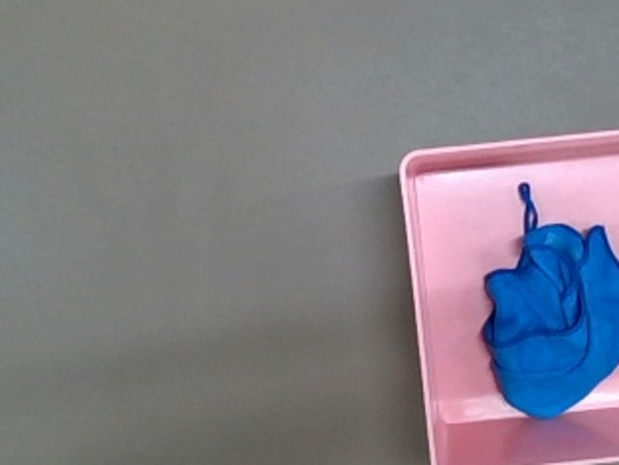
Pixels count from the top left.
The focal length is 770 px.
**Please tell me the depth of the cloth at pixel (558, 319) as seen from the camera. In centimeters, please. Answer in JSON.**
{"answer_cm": 59.4}

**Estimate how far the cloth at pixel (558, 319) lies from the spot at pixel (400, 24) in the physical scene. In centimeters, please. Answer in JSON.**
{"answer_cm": 27.0}

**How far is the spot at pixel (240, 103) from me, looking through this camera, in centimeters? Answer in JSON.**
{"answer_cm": 64.8}

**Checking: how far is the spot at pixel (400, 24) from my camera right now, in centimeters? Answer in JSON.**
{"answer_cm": 62.7}

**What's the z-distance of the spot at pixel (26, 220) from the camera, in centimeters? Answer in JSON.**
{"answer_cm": 67.9}

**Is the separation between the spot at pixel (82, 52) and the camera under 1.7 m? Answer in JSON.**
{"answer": true}

